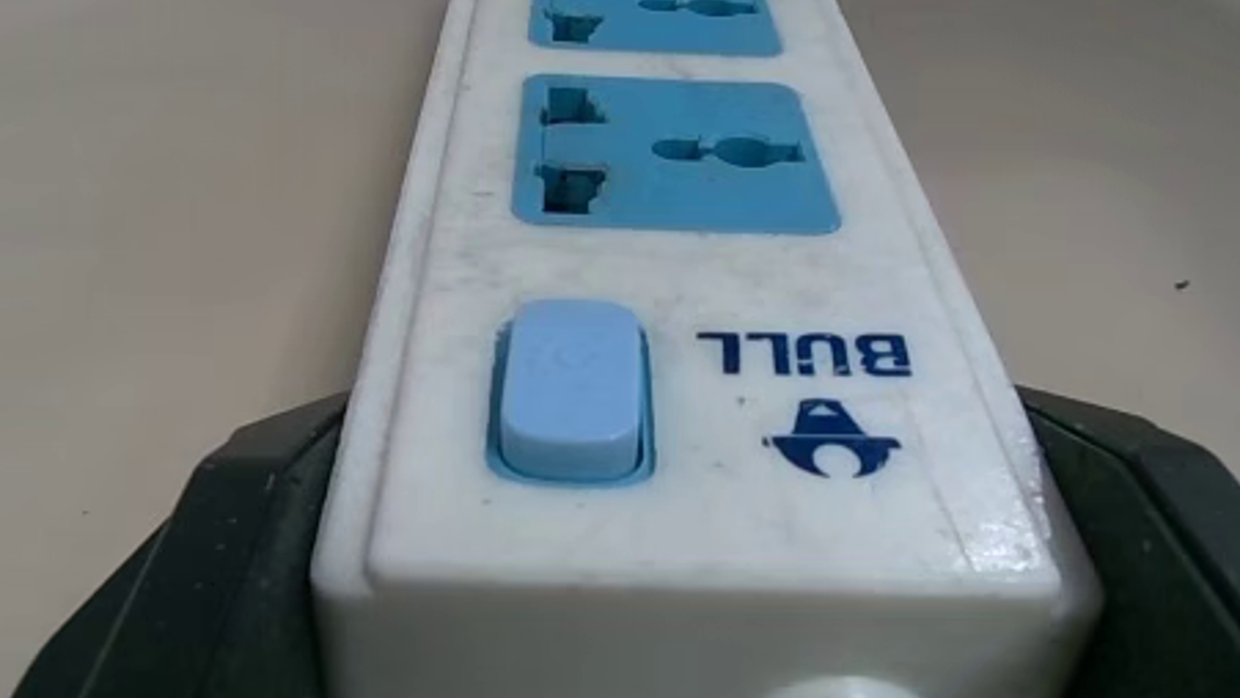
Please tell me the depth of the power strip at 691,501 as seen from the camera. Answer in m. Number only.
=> 0.079
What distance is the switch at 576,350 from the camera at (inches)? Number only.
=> 3.3
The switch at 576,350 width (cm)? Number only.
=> 1.1
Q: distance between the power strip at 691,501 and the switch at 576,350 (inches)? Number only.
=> 0.6
